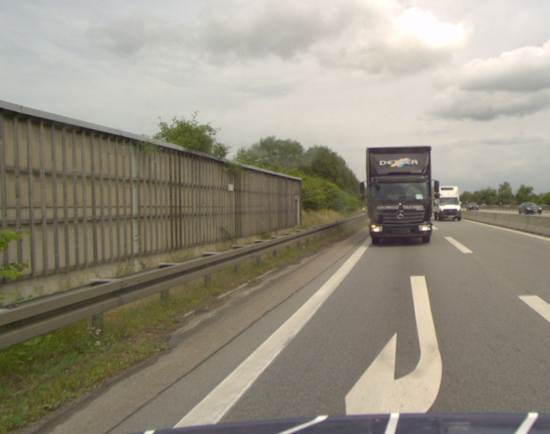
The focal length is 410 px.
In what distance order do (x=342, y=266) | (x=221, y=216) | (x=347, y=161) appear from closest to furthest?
(x=342, y=266) → (x=221, y=216) → (x=347, y=161)

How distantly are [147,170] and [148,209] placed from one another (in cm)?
85

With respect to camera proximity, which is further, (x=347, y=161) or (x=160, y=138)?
(x=347, y=161)

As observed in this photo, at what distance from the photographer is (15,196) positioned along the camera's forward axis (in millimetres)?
7231

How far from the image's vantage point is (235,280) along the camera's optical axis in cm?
922

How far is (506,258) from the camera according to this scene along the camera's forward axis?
1017cm

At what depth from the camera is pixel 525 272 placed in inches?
321

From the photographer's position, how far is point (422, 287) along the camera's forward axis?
300 inches

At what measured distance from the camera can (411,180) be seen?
1397cm

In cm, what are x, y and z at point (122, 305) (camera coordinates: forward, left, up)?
(540, 160, -100)

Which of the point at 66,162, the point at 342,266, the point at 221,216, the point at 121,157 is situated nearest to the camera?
the point at 66,162

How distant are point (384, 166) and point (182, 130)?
22.7ft

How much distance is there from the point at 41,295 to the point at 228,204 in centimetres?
678

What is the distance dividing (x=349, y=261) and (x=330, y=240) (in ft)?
20.4

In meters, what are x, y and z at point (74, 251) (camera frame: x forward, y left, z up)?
(8.18, 3.13, -0.57)

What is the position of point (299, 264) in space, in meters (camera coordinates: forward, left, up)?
(11.97, -0.82, -1.37)

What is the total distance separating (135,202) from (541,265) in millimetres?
9339

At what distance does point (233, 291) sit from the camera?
27.3ft

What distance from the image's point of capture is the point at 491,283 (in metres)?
7.30

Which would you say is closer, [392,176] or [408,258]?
[408,258]

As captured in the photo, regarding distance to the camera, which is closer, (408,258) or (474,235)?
(408,258)

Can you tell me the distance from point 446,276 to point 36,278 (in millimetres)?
7208

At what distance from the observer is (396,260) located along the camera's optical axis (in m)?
11.5
